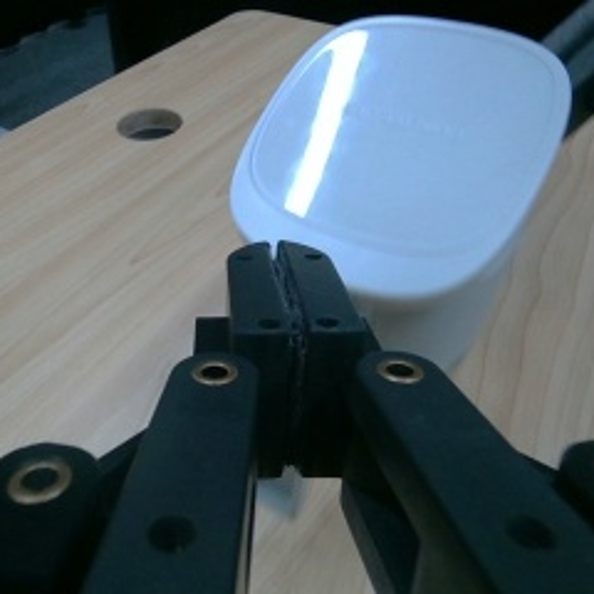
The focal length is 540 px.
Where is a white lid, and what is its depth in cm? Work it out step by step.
Location: (399, 147)
Edge pixels: (281, 88), (529, 207)
Size in pixels = √((529 − 281)² + (207 − 88)²) = 275 px
Real size ≈ 7.3 cm
Depth = focal length × real size / size in pixels = 540 × 7.3 / 275 = 14.3 cm
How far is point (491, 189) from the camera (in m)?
0.13
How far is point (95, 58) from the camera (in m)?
2.12
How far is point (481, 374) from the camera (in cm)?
23.9
